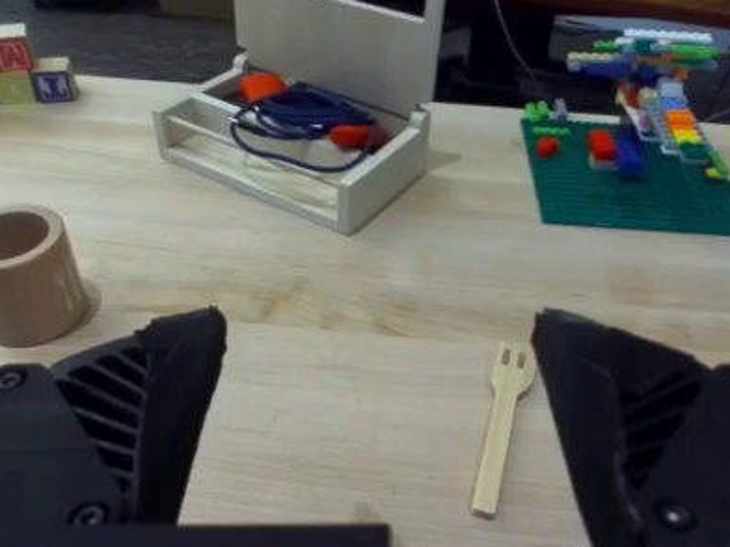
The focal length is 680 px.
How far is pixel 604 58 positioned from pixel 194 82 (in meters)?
2.29

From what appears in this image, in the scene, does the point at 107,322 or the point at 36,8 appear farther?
the point at 36,8

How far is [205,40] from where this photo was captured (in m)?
2.92

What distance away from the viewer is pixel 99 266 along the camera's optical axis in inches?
17.44

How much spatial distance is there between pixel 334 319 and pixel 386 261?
0.07m

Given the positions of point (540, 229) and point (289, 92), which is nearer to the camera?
point (540, 229)

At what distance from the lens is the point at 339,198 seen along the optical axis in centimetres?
46.0

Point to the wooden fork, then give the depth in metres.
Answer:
(498, 423), 0.350 metres

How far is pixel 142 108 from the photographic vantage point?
0.61 m

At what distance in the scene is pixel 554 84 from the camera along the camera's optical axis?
1.77 meters

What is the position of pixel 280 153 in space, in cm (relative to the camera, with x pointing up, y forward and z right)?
(9.0, 51.2, -6.3)

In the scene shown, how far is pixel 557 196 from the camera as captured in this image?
1.705 feet

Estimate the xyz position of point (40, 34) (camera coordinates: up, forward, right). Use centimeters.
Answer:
(101.4, 290.3, -137.3)

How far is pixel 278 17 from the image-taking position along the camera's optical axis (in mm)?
535

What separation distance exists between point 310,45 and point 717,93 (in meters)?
2.33

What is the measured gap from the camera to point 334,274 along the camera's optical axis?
44.5 centimetres

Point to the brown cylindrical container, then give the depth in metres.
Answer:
(17, 276), 0.359 metres

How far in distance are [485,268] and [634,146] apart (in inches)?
7.30

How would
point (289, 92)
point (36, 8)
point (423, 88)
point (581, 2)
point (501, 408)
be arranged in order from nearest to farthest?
point (501, 408) < point (423, 88) < point (289, 92) < point (581, 2) < point (36, 8)
